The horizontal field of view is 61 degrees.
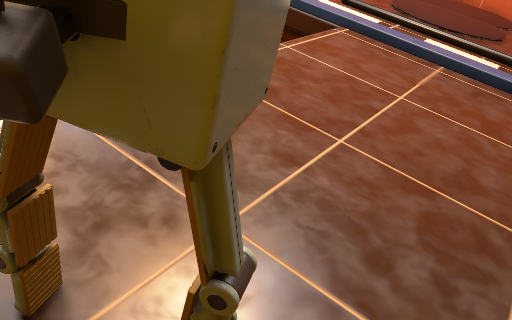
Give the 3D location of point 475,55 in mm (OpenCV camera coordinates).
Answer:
(586, -279, 1151)

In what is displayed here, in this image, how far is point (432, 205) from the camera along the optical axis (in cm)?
50.8

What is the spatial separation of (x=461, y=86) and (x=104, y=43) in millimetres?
912

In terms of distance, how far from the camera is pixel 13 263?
26.6cm

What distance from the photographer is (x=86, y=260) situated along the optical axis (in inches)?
13.34

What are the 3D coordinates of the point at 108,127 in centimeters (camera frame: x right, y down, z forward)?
(-5.3, -1.2, 15.6)

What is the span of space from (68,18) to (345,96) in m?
0.64

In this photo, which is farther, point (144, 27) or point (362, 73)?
point (362, 73)

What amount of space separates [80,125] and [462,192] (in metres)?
0.51

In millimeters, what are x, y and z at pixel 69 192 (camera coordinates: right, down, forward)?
(-172, 30, 397)

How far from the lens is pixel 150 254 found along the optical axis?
357mm

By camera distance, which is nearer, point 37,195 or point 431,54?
point 37,195

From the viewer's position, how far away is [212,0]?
121 mm

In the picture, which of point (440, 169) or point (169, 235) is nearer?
point (169, 235)

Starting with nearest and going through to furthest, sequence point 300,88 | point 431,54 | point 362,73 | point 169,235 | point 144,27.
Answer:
1. point 144,27
2. point 169,235
3. point 300,88
4. point 362,73
5. point 431,54

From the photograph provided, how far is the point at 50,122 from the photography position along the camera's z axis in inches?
9.13

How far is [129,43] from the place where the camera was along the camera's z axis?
13.6cm

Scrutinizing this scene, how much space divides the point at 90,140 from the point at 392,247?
33.7cm

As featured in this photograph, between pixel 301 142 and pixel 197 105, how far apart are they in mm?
434

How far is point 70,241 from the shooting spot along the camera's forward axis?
35.1cm

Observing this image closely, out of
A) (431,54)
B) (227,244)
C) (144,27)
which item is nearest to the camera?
(144,27)

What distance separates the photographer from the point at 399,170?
560 millimetres

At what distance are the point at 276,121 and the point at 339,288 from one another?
284mm
